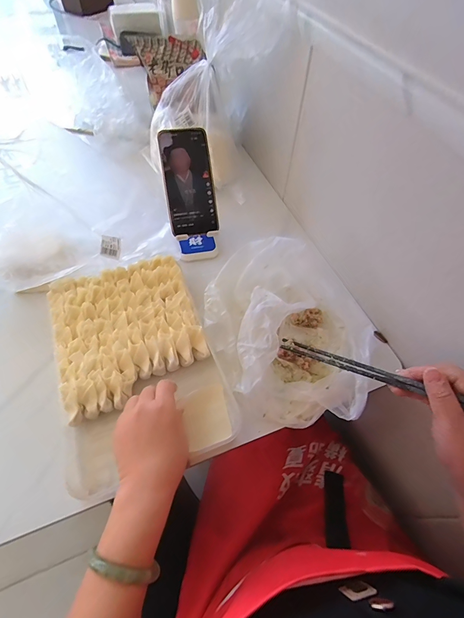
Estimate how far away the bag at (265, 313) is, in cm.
43.4
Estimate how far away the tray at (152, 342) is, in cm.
43.3
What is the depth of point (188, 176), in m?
0.492
